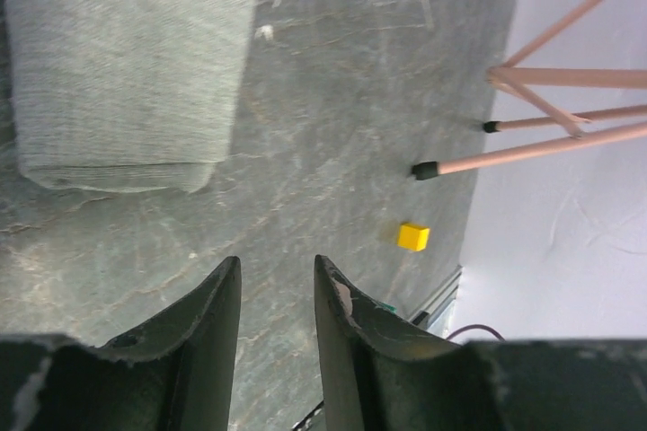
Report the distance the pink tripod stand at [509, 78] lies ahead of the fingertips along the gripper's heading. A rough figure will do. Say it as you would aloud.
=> Thirty-three centimetres.
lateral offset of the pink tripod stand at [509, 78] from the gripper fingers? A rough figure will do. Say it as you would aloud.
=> Twenty-seven centimetres to the right.
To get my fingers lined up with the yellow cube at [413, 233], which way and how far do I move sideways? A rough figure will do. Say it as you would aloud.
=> Fifteen centimetres to the right.
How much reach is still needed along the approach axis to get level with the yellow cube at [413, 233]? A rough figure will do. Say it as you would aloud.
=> Eighteen centimetres.
